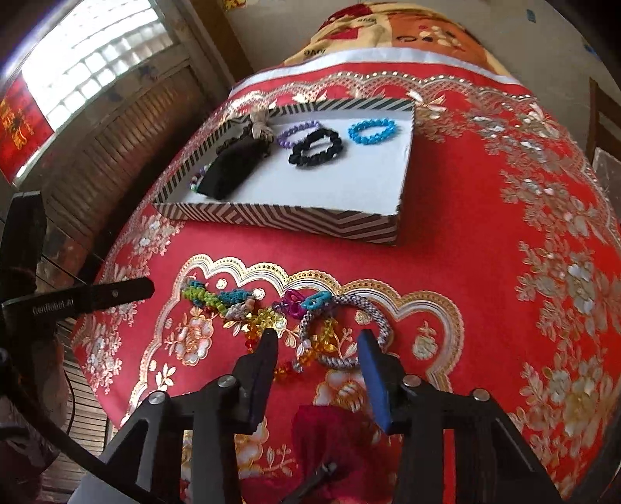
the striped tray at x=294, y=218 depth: 19 centimetres
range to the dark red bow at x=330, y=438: 12 centimetres
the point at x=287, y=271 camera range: 20 centimetres
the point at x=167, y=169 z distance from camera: 43 centimetres
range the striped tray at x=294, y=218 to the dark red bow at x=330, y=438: 16 centimetres
